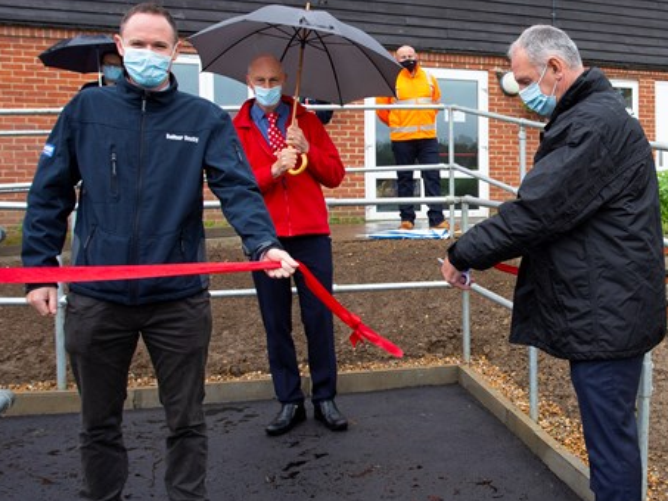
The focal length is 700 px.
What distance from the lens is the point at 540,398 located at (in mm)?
3792

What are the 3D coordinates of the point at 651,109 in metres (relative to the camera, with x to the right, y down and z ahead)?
(4.96, -2.20, 10.80)

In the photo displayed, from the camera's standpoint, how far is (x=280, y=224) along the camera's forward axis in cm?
356

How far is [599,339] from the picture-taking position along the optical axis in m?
2.22

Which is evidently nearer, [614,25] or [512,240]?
[512,240]

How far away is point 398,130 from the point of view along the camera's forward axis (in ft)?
22.3

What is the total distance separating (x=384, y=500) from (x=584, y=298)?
130 centimetres

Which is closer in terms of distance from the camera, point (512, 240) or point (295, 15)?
point (512, 240)

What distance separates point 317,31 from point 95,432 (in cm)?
229

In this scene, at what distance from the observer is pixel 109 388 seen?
246 centimetres

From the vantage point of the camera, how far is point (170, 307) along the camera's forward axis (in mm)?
2437

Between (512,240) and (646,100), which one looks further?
(646,100)

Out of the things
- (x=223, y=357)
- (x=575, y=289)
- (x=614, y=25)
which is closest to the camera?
(x=575, y=289)

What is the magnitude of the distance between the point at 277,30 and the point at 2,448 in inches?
102

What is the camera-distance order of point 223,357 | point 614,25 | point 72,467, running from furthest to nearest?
point 614,25 → point 223,357 → point 72,467

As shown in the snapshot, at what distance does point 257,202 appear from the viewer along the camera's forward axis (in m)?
2.55

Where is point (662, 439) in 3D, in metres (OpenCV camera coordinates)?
(1.55, 0.89, 3.26)

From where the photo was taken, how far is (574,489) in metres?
3.01

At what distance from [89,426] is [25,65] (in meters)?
6.74

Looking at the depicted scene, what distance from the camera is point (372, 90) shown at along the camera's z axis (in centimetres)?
402

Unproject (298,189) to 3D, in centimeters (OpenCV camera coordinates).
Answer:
(-18, -31, 360)

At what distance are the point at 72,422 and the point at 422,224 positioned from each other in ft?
15.7

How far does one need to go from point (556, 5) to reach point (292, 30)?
7.56 metres
